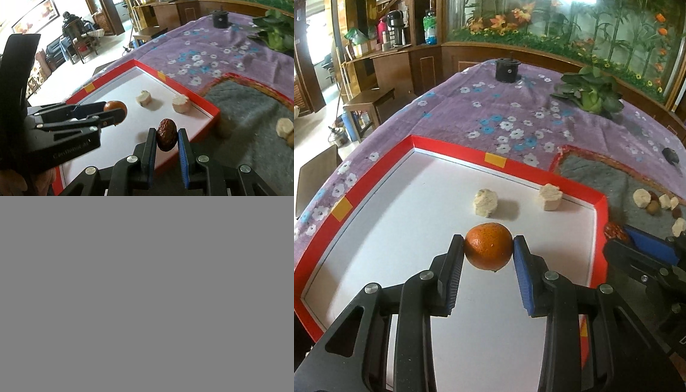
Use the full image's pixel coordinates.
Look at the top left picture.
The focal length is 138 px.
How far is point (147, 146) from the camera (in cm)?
9.1
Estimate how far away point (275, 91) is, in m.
0.182
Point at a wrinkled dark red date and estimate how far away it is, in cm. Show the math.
Position in the image: (166, 135)
Opposite edges: (166, 118), (166, 152)
Span in pixels = 152 - 118 = 34 px
Actual span ~ 3.0 cm
Distance = focal length * actual span / span in pixels = 138 * 3.0 / 34 = 12.2 cm
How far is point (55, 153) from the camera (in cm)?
6.6
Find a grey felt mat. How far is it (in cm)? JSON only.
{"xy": [252, 113], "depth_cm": 17.5}
